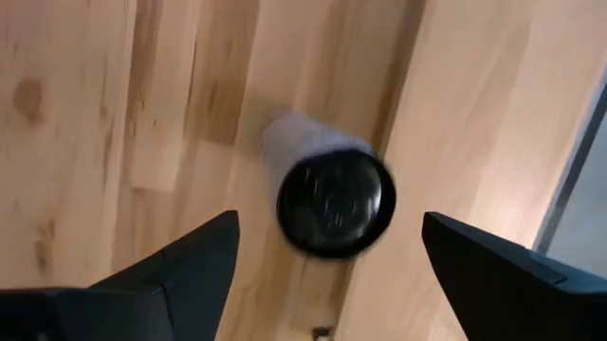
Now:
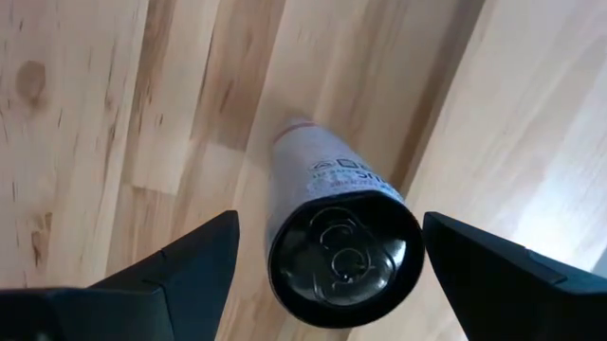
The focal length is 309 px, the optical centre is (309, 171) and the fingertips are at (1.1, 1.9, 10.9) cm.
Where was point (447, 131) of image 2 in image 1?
[407, 114]
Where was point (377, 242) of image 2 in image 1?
[361, 189]
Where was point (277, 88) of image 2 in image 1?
[258, 86]
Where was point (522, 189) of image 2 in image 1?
[474, 162]
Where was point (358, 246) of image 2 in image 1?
[346, 194]
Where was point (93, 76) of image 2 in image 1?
[87, 88]
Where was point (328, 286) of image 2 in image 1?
[325, 227]
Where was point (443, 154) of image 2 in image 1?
[406, 135]
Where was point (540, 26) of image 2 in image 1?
[473, 21]
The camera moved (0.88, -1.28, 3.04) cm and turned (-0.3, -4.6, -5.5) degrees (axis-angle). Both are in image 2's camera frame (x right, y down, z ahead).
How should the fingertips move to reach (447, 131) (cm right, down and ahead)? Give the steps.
Match in image 1: (407, 114)
Lens distortion: small
Without the rotation = (407, 114) rotated by (0.3, 4.6, 5.5) degrees = (440, 122)
Disparity in y = 122 - 131 = -9 px, too small to triangulate
Depth: about 21.5 cm
Right of the camera = (x - centre x) * depth / focal length = (447 - 309) * 21.5 / 309 = 9.6 cm
Down from the camera = (y - centre y) * depth / focal length = (131 - 171) * 21.5 / 309 = -2.8 cm
From the fingertips = (right, down, depth) - fingertips = (9.6, -2.8, 21.5) - (1.1, 1.9, 10.9) = (8.5, -4.7, 10.6) cm
Is that point where the fingertips would close? no
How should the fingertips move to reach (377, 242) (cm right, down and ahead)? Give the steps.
Match in image 1: (361, 189)
Lens distortion: small
Without the rotation = (361, 189) rotated by (0.3, 4.6, 5.5) degrees = (385, 194)
Disparity in y = 194 - 242 = -48 px
Pixels from centre = 194 - 171 = 23 px
Depth = (focal length * move down - pixels from centre * move ahead) / disparity = (309 * (-1.28) - 23 * 3.04) / (-48) = (-395.52 - 69.92) / (-48) = -465.44 / (-48) = 9.7 cm
Right of the camera = (x - centre x) * depth / focal length = (377 - 309) * 9.7 / 309 = 2.1 cm
Down from the camera = (y - centre y) * depth / focal length = (242 - 171) * 9.7 / 309 = 2.2 cm
From the fingertips = (right, down, depth) - fingertips = (2.1, 2.2, 9.7) - (1.1, 1.9, 10.9) = (1.0, 0.3, -1.2) cm
Is that point where the fingertips would close? yes
